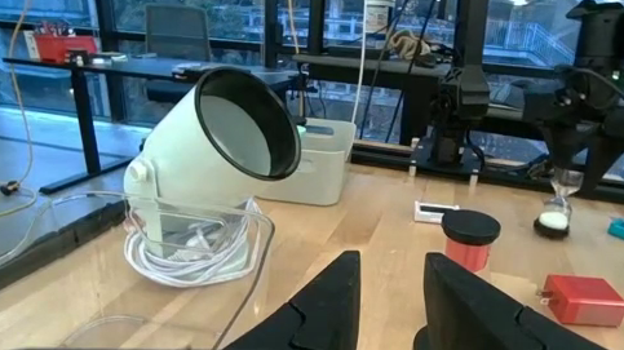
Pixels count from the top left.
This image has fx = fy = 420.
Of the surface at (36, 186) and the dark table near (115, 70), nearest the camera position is the dark table near (115, 70).
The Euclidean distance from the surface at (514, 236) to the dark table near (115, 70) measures 2.26 metres.
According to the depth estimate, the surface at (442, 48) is 1.22 metres from the camera.
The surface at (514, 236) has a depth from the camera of 0.52 metres.
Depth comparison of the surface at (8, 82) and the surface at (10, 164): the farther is the surface at (8, 82).
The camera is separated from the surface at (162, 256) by 0.40 metres.
